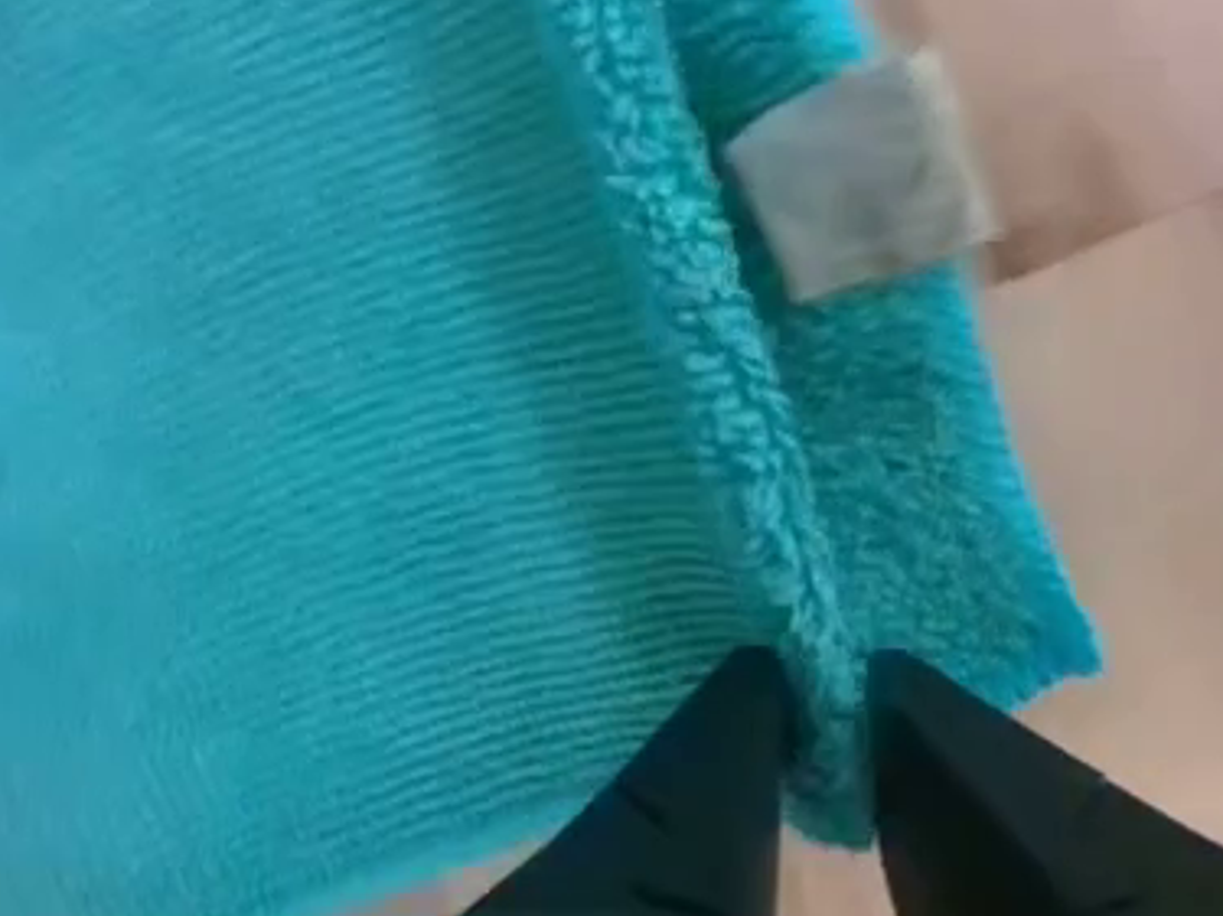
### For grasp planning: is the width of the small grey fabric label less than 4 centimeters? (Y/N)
Y

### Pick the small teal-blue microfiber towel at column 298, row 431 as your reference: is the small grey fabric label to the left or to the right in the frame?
Right

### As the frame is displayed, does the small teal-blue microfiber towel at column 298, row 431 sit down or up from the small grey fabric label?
Down

